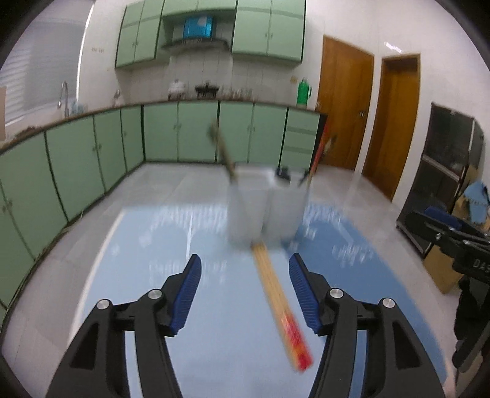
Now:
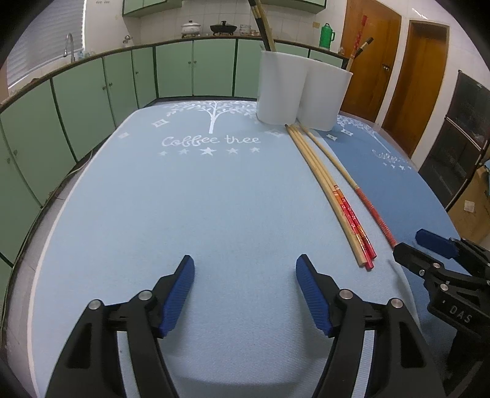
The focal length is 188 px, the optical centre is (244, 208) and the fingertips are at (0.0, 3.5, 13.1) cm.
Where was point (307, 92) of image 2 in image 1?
[270, 212]
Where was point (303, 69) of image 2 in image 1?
[264, 197]
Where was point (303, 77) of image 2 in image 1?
[264, 203]
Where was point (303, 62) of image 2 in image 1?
[264, 191]
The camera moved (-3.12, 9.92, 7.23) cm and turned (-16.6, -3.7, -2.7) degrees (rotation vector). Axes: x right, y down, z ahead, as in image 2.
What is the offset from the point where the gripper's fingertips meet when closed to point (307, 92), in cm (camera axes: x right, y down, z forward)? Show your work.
Match in image 1: (270, 212)
Lens distortion: too large to triangulate
Depth by eye ≈ 24.3 cm
Right of the camera ≈ 9.9 cm
Down from the camera ≈ -18.2 cm
Offset = (right, down, depth) - fingertips = (9.9, -18.2, 24.3) - (0.0, 3.5, 13.1) = (9.9, -21.7, 11.2) cm
Would closing now pinch that exact spot? no
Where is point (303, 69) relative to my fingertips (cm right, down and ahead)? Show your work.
Match in image 1: (264, 197)
Lens distortion: too large to triangulate
Depth by eye ≈ 20.8 cm
Right of the camera ≈ 8.5 cm
Down from the camera ≈ -20.0 cm
Offset = (right, down, depth) - fingertips = (8.5, -20.0, 20.8) - (0.0, 3.5, 13.1) = (8.5, -23.5, 7.7) cm
Would closing now pinch that exact spot? no
